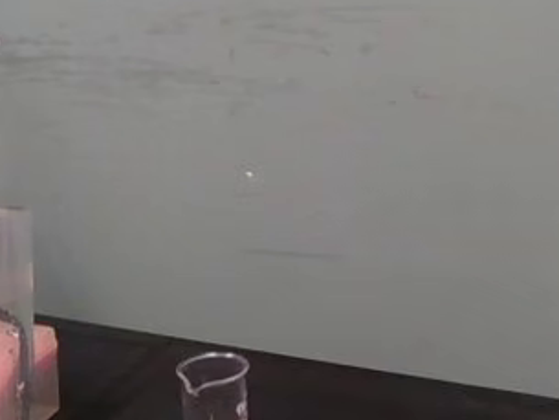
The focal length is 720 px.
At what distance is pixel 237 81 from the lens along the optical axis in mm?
779

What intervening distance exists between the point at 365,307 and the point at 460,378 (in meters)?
0.13

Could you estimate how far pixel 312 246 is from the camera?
798 millimetres

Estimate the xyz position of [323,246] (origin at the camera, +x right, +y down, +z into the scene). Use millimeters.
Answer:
(49, 41, 792)

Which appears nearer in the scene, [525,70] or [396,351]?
[525,70]

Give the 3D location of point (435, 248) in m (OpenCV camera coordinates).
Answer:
(0.163, 0.040, 0.742)

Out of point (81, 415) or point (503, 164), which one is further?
point (503, 164)

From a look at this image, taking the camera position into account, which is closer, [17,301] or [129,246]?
[17,301]

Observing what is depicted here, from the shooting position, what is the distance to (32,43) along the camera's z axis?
0.86m

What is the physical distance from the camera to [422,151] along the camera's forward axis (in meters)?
0.72

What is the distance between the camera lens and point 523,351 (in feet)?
2.40

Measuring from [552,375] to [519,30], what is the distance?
35.0 centimetres

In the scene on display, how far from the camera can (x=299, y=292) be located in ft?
2.69

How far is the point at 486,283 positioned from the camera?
0.73 metres

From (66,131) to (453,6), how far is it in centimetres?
47.2

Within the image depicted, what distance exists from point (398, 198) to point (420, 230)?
40 millimetres

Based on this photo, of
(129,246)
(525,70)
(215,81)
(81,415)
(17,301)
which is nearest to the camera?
(17,301)

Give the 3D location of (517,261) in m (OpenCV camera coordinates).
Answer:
(0.241, 0.052, 0.712)

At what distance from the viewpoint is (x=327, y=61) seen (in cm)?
73.7

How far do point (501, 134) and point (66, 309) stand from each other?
600 mm

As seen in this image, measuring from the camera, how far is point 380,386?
18.41 inches

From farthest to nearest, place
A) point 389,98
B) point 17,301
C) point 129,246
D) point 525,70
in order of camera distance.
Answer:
point 129,246 > point 389,98 > point 525,70 > point 17,301

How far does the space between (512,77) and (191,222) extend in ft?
1.28
